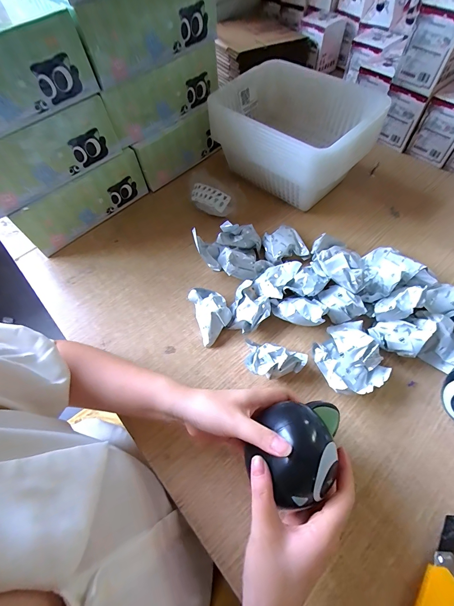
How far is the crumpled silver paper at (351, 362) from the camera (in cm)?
37.6
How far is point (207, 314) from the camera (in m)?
0.416
